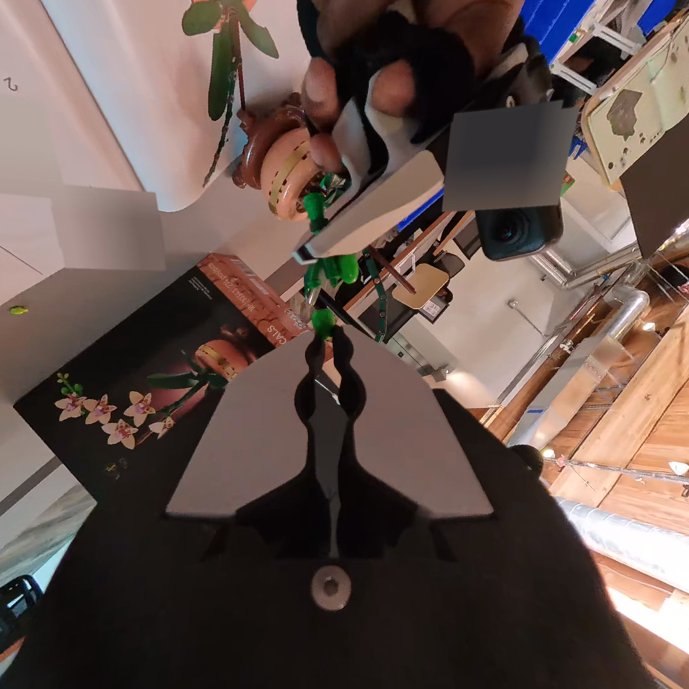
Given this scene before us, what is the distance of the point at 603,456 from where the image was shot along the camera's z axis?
3155mm

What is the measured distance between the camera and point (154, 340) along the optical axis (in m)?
0.358

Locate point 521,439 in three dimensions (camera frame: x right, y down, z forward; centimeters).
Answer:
(176.6, 97.1, 335.7)

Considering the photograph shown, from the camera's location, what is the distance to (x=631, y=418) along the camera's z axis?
3293 millimetres

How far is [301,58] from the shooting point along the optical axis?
282 millimetres

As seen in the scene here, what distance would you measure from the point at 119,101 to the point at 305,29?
0.395ft

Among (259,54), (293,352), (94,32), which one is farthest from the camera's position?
(259,54)

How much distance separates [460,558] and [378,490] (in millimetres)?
18

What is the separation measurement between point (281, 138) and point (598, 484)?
3.975m

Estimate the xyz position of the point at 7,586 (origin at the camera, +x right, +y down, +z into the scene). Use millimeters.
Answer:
(-2186, 1573, 1978)

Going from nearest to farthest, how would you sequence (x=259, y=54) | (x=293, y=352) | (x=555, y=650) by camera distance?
1. (x=555, y=650)
2. (x=293, y=352)
3. (x=259, y=54)

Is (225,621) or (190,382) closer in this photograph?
(225,621)

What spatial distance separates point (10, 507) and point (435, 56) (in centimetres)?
76.1

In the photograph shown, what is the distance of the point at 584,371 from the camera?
3.559 metres

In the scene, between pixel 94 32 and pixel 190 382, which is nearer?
pixel 94 32

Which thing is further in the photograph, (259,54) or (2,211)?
(259,54)

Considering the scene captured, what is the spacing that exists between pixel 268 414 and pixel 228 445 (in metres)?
0.013

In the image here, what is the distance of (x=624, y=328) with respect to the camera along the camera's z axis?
383.6cm

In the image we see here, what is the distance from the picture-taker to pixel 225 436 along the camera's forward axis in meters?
0.077

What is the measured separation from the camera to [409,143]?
0.442ft

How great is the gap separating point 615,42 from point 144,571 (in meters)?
1.315

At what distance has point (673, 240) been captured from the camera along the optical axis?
4298 millimetres

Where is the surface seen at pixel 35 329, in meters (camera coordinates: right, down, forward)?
(-0.267, -0.012, 0.276)
